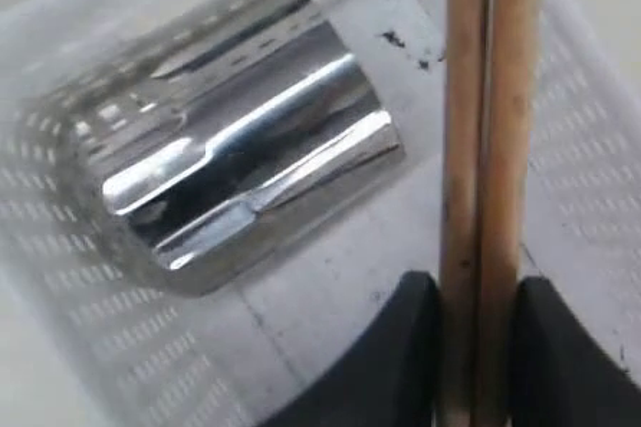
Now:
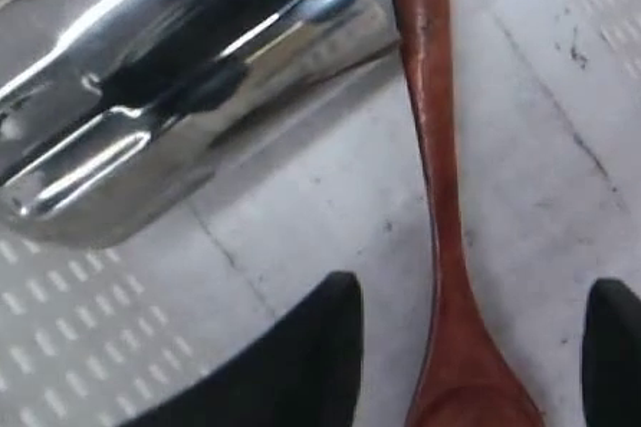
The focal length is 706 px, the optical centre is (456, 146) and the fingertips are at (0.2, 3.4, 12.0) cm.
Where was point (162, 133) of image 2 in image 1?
[263, 213]
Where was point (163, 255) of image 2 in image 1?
[210, 316]
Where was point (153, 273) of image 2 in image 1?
[202, 330]
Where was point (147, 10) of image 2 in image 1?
[265, 133]
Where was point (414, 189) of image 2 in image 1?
[395, 268]
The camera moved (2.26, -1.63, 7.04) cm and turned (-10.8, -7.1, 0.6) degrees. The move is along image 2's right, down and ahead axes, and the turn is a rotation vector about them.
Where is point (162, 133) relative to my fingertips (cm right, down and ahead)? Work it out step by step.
In image 1: (263, 213)
Lens distortion: small
Without the rotation = (263, 213) rotated by (10.8, 7.1, -0.6) degrees = (355, 81)
Shift in x = 355 - 162 = 193 px
Pixels from centre = 355 - 456 = -101 px
Depth = (focal length × move right - pixels from centre × move ahead) / shift = (706 × 2.26 - (-101) × 7.04) / 193 = (1595.56 - (-711.04)) / 193 = 2306.6 / 193 = 12.0 cm
Right of the camera = (x - centre x) × depth / focal length = (162 - 456) × 12.0 / 706 = -5.0 cm
Down from the camera = (y - centre y) × depth / focal length = (133 - 146) × 12.0 / 706 = -0.2 cm
Offset = (right, down, depth) - fingertips = (-5.0, -0.2, 12.0) - (0.2, 3.4, 12.0) = (-5.2, -3.6, 0.0) cm
Would the fingertips close on that exact spot? no
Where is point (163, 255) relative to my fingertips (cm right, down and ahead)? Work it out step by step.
In image 1: (210, 316)
Lens distortion: small
Without the rotation = (210, 316) rotated by (10.8, 7.1, -0.6) degrees = (311, 178)
Shift in x = 311 - 163 = 148 px
Pixels from centre = 311 - 456 = -145 px
Depth = (focal length × move right - pixels from centre × move ahead) / shift = (706 × 2.26 - (-145) × 7.04) / 148 = (1595.56 - (-1020.8)) / 148 = 2616.36 / 148 = 17.7 cm
Right of the camera = (x - centre x) × depth / focal length = (163 - 456) × 17.7 / 706 = -7.3 cm
Down from the camera = (y - centre y) × depth / focal length = (255 - 146) × 17.7 / 706 = 2.7 cm
Offset = (right, down, depth) - fingertips = (-7.3, 2.7, 17.7) - (0.2, 3.4, 12.0) = (-7.5, -0.7, 5.7) cm
Would the fingertips close on that exact spot? no
